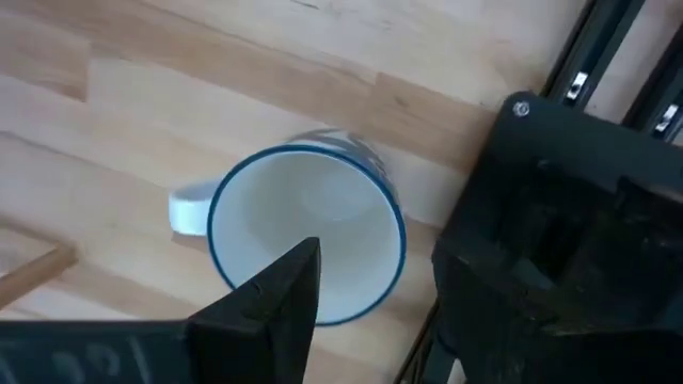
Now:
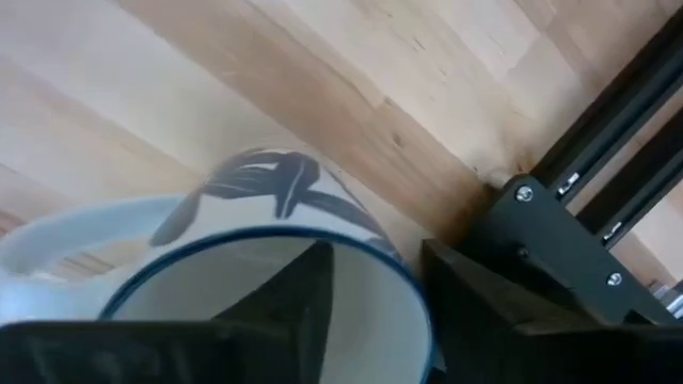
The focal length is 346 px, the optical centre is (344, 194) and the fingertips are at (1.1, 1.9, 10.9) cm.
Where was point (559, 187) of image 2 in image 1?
[567, 92]
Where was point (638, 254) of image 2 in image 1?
out of view
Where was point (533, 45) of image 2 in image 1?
out of view
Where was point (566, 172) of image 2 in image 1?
[567, 75]
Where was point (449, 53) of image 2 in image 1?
[417, 20]
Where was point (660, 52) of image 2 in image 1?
out of view
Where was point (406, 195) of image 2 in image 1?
[424, 145]
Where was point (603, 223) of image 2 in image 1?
[647, 114]
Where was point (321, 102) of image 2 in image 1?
[333, 94]
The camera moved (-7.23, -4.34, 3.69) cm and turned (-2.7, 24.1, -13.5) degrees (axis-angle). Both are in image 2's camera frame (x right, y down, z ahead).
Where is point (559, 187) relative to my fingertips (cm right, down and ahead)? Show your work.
In image 1: (567, 92)
Lens distortion: small
Without the rotation = (567, 92) rotated by (2.7, -24.1, 13.5) degrees = (415, 123)
Parallax in x = 415 − 559 = -144 px
Pixels from centre = 415 − 344 = 71 px
Depth = (focal length × move right − pixels from centre × move ahead) ÷ parallax = (346 × (-7.23) − 71 × 3.69) ÷ (-144) = (-2501.58 − 261.99) ÷ (-144) = -2763.57 ÷ (-144) = 19.2 cm
Right of the camera = (x − centre x) × depth ÷ focal length = (559 − 344) × 19.2 ÷ 346 = 11.9 cm
Down from the camera = (y − centre y) × depth ÷ focal length = (187 − 194) × 19.2 ÷ 346 = -0.4 cm
Offset = (right, down, depth) − fingertips = (11.9, -0.4, 19.2) − (1.1, 1.9, 10.9) = (10.8, -2.3, 8.3) cm
Is that point where the fingertips would close? no
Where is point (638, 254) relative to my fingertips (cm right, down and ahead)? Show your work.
In image 1: out of view, so can't triangulate
Depth by eye ≈ 22.7 cm
Right of the camera ≈ 19.5 cm
Down from the camera ≈ 4.0 cm
Offset = (right, down, depth) − fingertips = (19.5, 4.0, 22.7) − (1.1, 1.9, 10.9) = (18.4, 2.1, 11.8) cm
Is that point where the fingertips would close? no
